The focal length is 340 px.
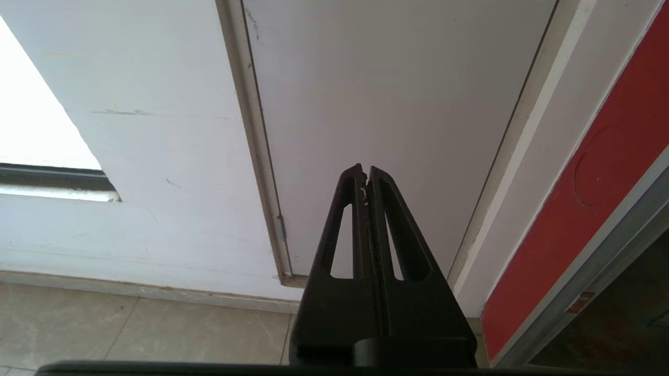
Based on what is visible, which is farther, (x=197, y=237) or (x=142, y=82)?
(x=197, y=237)

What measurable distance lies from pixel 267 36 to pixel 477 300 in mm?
939

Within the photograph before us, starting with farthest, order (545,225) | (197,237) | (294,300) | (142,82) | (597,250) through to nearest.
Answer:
(294,300), (197,237), (545,225), (142,82), (597,250)

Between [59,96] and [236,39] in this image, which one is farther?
[59,96]

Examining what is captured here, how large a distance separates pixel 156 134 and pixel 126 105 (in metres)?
0.079

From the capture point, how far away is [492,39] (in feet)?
1.839

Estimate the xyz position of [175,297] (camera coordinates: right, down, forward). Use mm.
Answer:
(-595, 398, 1255)

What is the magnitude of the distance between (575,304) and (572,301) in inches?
0.61

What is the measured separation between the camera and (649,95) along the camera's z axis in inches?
18.95

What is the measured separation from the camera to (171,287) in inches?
48.53

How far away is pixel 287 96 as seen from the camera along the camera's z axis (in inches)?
26.73

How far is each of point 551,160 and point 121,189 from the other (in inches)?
39.66

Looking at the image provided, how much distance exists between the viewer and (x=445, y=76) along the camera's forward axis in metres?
0.613

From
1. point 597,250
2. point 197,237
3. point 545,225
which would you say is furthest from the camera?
point 197,237

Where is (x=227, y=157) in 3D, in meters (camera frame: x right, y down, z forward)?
(-0.246, -0.074, 0.767)

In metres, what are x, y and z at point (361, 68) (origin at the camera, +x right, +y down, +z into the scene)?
(0.045, -0.223, 0.620)

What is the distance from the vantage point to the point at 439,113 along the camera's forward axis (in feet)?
2.184

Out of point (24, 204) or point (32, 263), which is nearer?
point (24, 204)

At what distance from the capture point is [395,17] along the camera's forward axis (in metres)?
0.554

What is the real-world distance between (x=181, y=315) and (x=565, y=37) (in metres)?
1.359

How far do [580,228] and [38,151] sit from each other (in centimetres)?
130.9

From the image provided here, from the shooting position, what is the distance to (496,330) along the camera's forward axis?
94.2 cm

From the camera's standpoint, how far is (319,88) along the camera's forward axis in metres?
0.658
